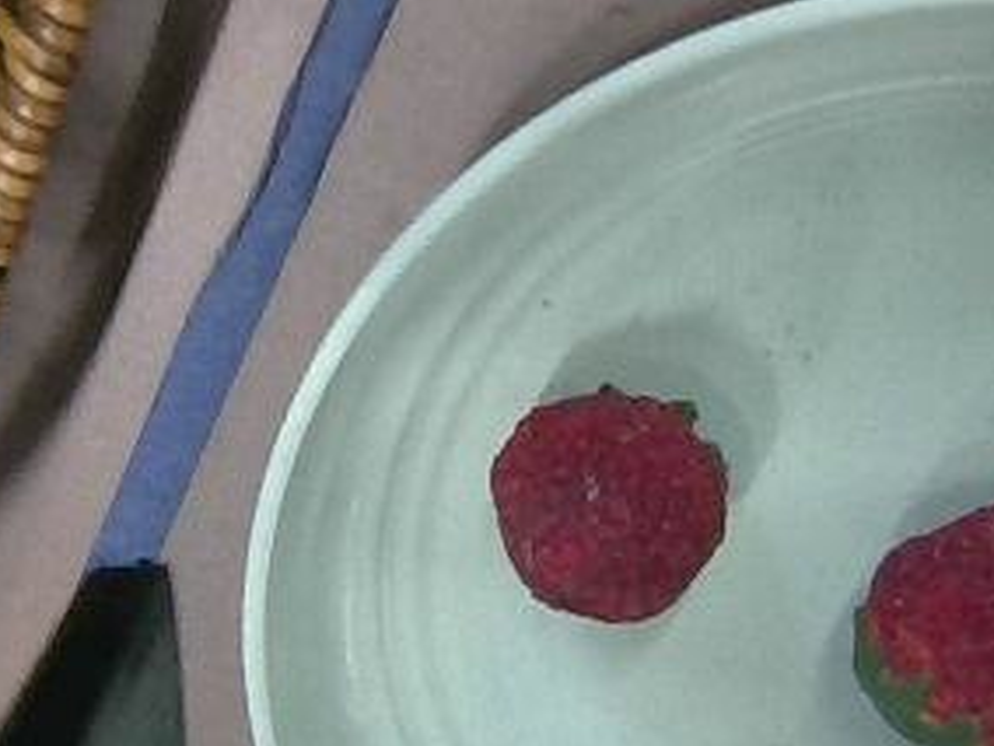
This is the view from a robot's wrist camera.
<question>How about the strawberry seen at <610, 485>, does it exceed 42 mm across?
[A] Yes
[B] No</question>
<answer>[B]</answer>
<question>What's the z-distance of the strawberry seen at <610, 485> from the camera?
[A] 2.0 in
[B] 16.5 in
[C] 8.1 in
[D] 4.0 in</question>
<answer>[C]</answer>
